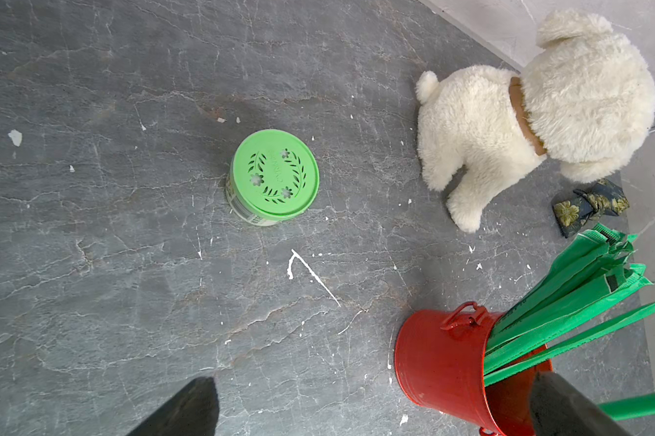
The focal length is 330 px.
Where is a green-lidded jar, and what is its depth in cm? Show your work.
Pixel: (273, 182)
Edge pixels: (230, 168), (318, 190)
Span in pixels = √((318 - 230)² + (190 - 168)²) = 91 px
Real span ≈ 6.7 cm
Distance = focal length × real span / span in pixels = 330 × 6.7 / 91 = 24.3 cm
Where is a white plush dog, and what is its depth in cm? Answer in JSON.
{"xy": [584, 98], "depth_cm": 29.3}
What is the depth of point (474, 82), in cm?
35.5
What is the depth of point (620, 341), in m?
0.606
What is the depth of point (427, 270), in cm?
38.4
